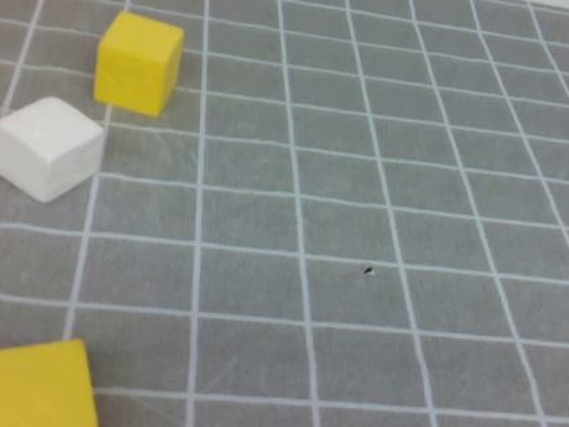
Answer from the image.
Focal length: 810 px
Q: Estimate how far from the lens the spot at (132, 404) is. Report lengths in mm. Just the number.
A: 319
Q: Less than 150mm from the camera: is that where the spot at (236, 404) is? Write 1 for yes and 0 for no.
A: 0
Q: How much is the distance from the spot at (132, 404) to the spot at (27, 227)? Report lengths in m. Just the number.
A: 0.101
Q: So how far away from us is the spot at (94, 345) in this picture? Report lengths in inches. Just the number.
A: 13.1
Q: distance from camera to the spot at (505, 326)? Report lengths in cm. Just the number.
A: 39.4
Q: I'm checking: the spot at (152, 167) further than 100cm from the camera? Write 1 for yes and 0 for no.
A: 0
